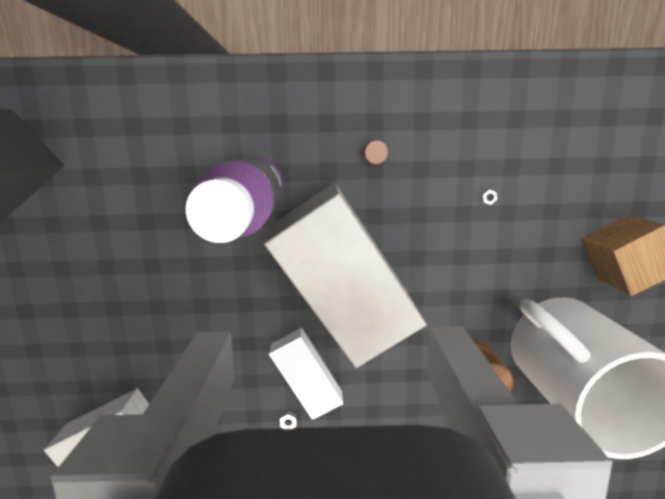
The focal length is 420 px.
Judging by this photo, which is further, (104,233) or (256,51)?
(256,51)

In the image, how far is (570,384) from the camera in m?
0.28

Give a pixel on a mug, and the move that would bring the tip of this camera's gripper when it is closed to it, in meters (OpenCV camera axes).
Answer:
(565, 377), offset (0.160, 0.045, 0.112)

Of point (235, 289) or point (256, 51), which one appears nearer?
point (235, 289)

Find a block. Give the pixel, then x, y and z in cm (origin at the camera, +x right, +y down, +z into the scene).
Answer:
(344, 276), at (0.8, 1.7, 26.7)

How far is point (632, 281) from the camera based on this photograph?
0.31 meters

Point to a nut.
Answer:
(493, 197)

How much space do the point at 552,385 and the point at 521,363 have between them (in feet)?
0.16

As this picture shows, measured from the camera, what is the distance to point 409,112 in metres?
0.31

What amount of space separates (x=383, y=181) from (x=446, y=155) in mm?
51

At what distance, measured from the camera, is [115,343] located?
1.148 ft

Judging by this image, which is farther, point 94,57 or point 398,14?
point 398,14

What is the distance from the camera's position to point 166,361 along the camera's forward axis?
0.36m

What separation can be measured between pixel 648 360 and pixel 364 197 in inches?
9.41

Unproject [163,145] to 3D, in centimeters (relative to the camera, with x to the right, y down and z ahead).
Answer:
(-12.6, -7.8, 31.1)

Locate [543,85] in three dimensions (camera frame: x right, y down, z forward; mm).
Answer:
(156, -121, 309)

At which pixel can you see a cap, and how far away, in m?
[375, 152], 0.304 m

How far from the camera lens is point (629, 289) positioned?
310 millimetres

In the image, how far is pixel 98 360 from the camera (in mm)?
353

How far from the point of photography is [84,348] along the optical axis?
350 millimetres

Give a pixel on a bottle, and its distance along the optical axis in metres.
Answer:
(234, 203), 0.200 metres

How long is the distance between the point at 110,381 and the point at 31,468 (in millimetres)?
120

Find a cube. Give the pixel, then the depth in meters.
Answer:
[628, 254], 0.303 meters
